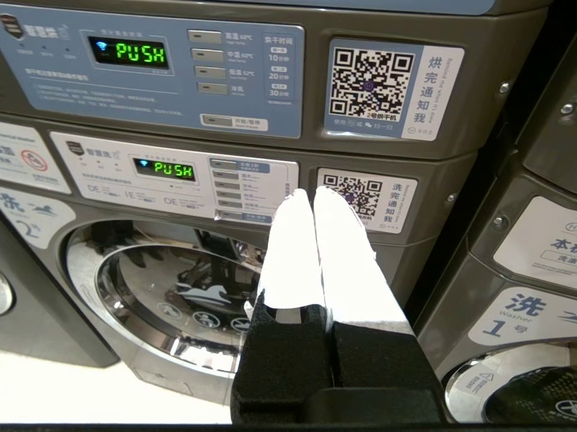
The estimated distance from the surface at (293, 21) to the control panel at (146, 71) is 13.6 centimetres.
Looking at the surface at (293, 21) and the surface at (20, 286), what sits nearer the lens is the surface at (293, 21).
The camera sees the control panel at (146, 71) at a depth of 33.6 centimetres.
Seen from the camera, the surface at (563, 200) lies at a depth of 34.9 centimetres.
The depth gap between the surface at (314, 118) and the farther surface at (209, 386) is 66.1 centimetres.
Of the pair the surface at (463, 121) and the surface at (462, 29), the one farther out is the surface at (463, 121).
